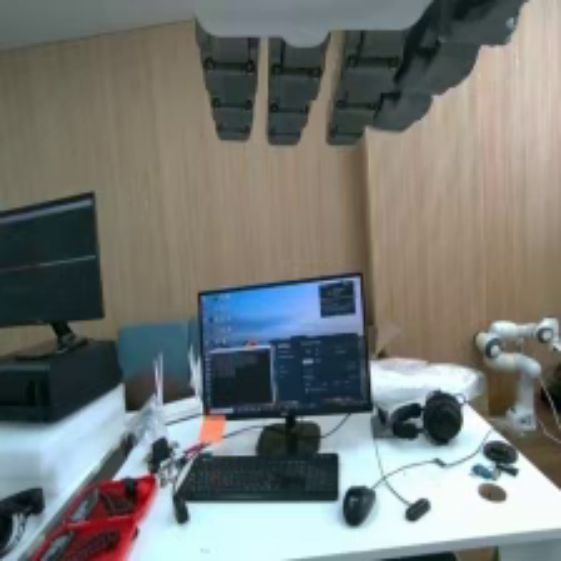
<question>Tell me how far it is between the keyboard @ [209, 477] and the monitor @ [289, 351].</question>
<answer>Looks like 0.363m.</answer>
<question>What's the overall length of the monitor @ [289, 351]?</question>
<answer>I make the monitor @ [289, 351] about 0.537m.</answer>
